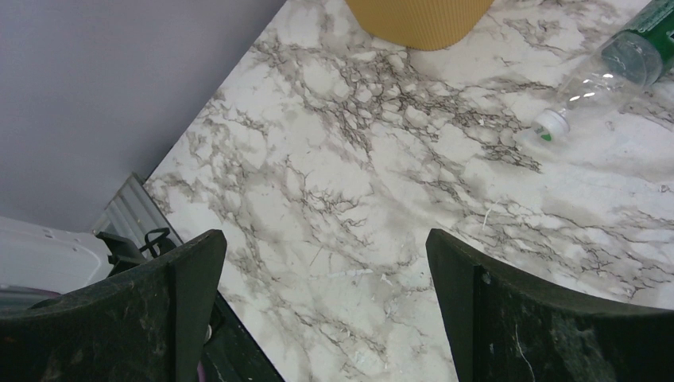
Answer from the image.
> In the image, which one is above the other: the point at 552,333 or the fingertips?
In the image, the fingertips are above the point at 552,333.
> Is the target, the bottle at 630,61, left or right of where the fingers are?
The answer is right.
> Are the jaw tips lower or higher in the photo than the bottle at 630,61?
In the photo, the jaw tips appear lower than the bottle at 630,61.
